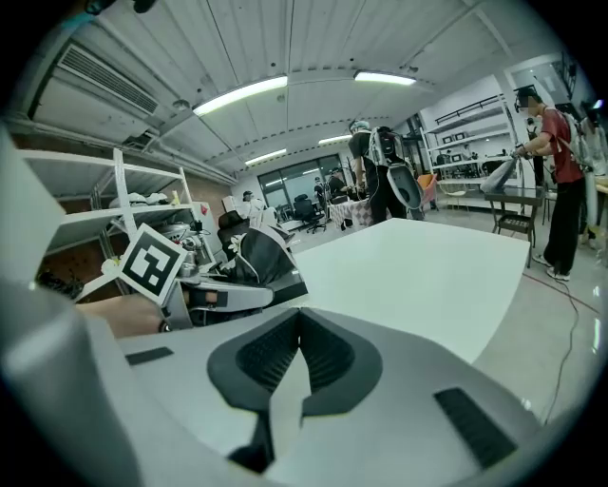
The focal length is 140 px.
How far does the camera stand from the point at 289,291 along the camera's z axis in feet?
1.096

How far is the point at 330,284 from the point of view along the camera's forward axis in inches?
13.87

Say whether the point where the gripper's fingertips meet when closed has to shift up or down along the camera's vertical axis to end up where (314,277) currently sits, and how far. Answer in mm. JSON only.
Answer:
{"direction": "down", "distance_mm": 55}

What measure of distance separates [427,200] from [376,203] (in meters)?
2.461

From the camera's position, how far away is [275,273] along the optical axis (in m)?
0.215

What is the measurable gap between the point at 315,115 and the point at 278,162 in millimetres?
1975

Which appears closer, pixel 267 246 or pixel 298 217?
pixel 267 246

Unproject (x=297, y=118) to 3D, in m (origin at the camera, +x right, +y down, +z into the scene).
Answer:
(-0.123, -2.817, 2.738)

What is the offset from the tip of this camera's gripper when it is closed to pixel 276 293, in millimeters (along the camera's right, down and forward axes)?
(-56, 74, 223)

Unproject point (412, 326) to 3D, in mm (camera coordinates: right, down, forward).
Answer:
(167, 132, 168)

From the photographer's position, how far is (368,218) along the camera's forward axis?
1637 mm

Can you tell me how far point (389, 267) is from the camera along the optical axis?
1.102 feet

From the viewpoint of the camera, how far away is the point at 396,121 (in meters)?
3.421

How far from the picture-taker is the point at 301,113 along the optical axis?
256.9 cm

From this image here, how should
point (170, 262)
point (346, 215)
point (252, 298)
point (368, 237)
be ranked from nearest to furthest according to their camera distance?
point (170, 262) < point (252, 298) < point (368, 237) < point (346, 215)

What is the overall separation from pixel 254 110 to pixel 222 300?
10.515ft

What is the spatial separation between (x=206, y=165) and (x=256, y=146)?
134.7cm

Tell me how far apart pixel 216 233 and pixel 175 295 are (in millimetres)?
2452

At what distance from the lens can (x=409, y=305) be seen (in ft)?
0.678

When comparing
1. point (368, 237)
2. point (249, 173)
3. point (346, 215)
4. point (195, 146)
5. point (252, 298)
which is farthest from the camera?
point (249, 173)

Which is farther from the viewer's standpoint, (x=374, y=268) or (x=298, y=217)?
(x=298, y=217)

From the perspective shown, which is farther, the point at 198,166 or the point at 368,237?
the point at 198,166

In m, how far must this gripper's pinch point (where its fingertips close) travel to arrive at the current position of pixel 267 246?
0.118

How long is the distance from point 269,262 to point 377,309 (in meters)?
0.209

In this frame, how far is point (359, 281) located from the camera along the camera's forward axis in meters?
0.329

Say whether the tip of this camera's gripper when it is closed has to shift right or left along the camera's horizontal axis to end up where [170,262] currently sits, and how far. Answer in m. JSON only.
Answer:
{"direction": "left", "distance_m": 0.130}

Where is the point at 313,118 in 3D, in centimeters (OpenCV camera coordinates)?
(23.9, -295.9, 287.2)
